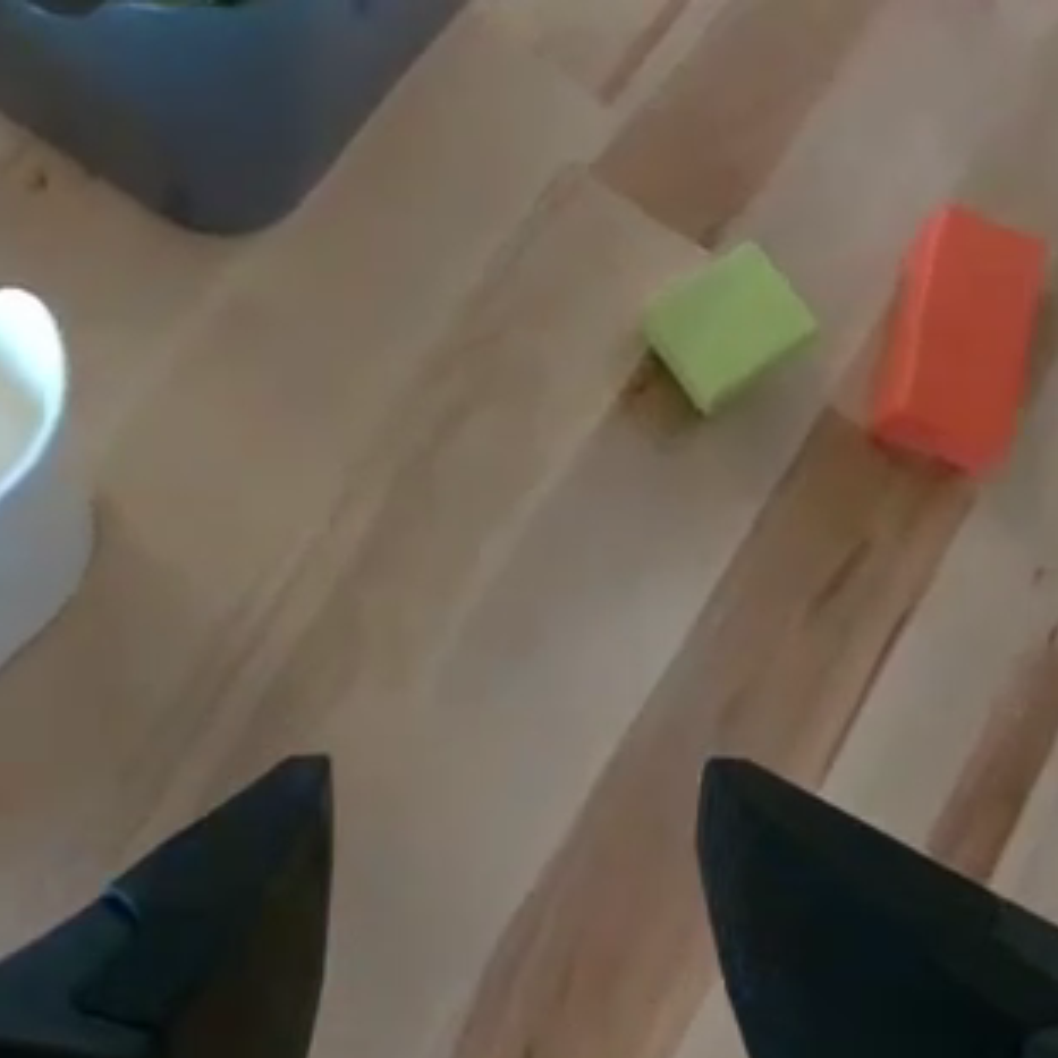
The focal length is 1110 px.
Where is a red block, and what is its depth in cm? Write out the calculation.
Pixel: (974, 273)
Edge pixels: (892, 323), (1028, 354)
Span in the image = sqrt((1028 - 892)**2 + (354 - 323)**2) = 139 px
True span ~ 3.3 cm
Distance from the camera = focal length * true span / span in the image = 1110 * 3.3 / 139 = 26.4 cm
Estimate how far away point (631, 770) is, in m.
0.249
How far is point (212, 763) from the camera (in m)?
0.240
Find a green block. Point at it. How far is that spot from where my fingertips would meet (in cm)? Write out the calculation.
Where the fingertips would meet: pixel (535, 815), depth ~ 11.0 cm
Green block: pixel (733, 321), depth ~ 26.0 cm
Forward = object depth - fingertip depth = 26.0 - 11.0 = 15.0 cm
Right of the fingertips ~ 6.1 cm
Down from the fingertips ~ -9.0 cm
Total distance = sqrt(forward**2 + right**2 + down**2) = sqrt(15.0**2 + 6.1**2 + (-9.0)**2) = 18.5 cm
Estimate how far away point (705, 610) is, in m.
0.260
